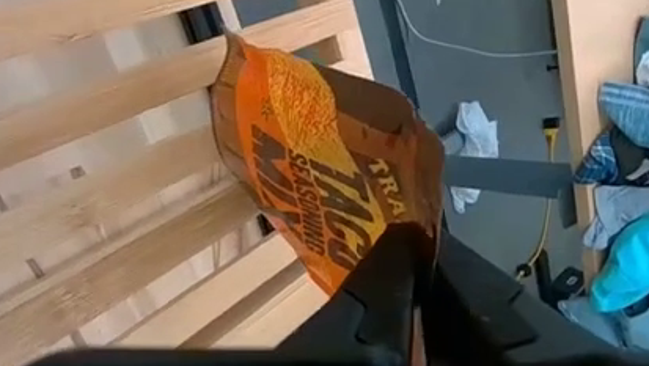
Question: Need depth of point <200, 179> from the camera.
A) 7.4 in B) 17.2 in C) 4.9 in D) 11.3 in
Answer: A)

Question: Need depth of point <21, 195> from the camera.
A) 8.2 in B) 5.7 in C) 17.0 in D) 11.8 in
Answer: D)

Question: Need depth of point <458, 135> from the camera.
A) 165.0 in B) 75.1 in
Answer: B)

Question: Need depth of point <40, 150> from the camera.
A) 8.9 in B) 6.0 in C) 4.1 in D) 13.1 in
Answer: B)

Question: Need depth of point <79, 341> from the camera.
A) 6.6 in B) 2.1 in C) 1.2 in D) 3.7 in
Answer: A)

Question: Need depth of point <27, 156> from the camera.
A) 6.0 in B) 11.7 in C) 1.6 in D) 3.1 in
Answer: A)

